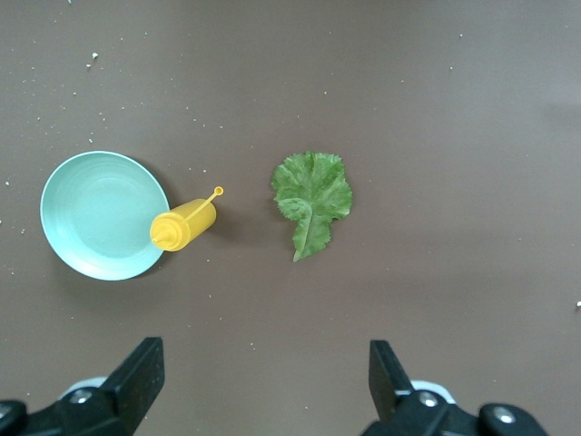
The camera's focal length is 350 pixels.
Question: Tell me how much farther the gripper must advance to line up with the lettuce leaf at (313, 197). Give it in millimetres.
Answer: It's 375 mm.

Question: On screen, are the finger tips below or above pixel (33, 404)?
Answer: In the picture, the finger tips are above pixel (33, 404).

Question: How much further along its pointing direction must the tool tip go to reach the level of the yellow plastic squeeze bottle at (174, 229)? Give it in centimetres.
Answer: 23.9 cm.

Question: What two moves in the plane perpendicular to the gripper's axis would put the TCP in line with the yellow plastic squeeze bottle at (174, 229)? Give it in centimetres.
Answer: Move the gripper 12.1 cm left and 2.1 cm up.

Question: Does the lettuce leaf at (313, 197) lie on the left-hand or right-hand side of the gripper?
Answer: Right, that's it.

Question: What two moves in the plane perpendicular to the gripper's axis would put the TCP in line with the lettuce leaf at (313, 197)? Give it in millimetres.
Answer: To center the lettuce leaf at (313, 197) on the tool axis, the gripper moves 46 mm right and 50 mm up.

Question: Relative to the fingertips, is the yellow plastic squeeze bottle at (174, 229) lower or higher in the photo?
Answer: In the photo, the yellow plastic squeeze bottle at (174, 229) appears higher than the fingertips.

